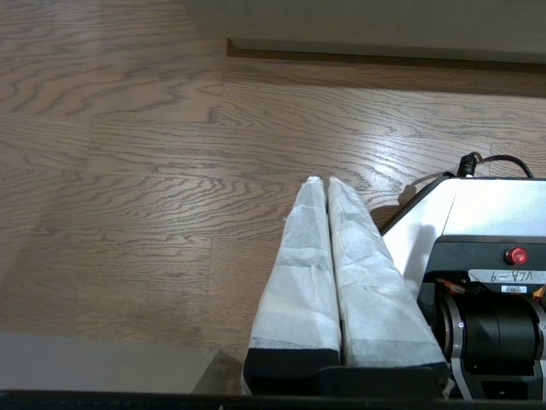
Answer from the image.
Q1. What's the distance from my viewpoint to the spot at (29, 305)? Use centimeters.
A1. 89.8 cm.

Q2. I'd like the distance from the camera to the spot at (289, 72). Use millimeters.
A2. 878 mm.

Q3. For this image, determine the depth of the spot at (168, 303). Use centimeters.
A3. 87.1 cm.

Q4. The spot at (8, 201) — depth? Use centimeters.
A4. 91.7 cm.

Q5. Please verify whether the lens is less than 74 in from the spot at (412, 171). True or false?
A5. True.

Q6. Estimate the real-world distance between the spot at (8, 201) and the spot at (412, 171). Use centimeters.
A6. 96.2 cm.

